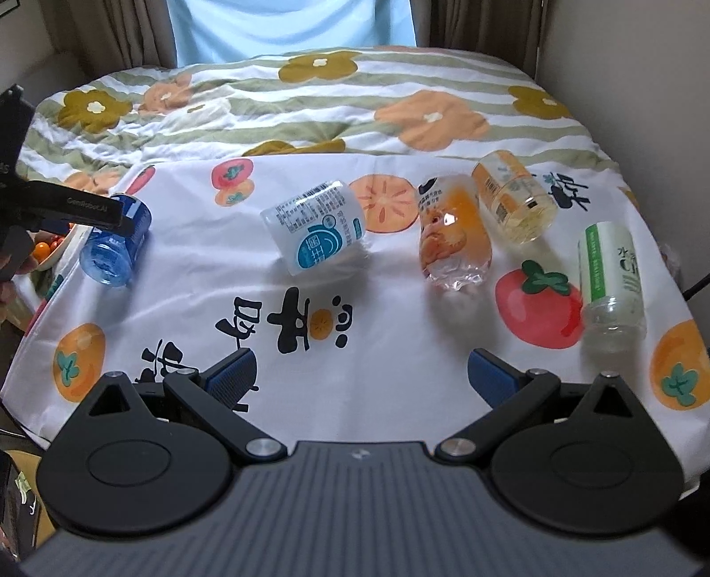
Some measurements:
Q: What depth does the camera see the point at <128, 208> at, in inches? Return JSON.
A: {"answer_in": 11.4}
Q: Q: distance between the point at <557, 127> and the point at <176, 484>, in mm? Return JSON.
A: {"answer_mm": 950}
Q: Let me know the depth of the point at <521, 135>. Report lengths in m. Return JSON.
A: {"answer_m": 0.693}
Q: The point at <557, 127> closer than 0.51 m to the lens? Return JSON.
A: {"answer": false}
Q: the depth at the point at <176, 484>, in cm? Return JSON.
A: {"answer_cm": 4.1}
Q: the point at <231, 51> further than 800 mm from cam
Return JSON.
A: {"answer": true}
